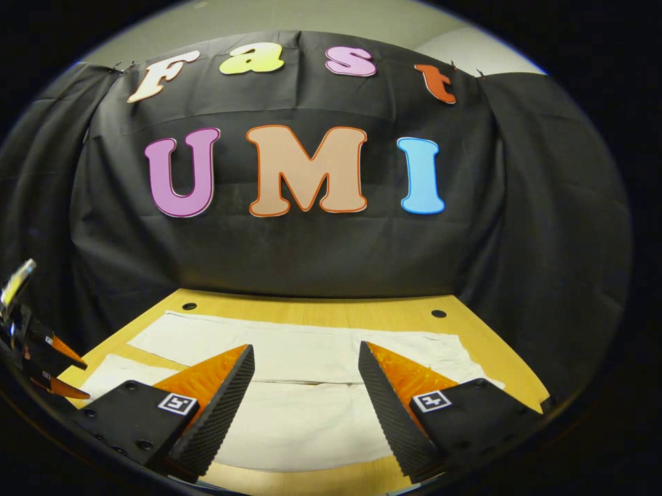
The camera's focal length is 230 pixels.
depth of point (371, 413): 0.269m
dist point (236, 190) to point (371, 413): 0.686m
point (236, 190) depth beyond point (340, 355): 0.144m
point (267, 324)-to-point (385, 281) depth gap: 0.185m
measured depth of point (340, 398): 0.307m
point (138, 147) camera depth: 0.454m
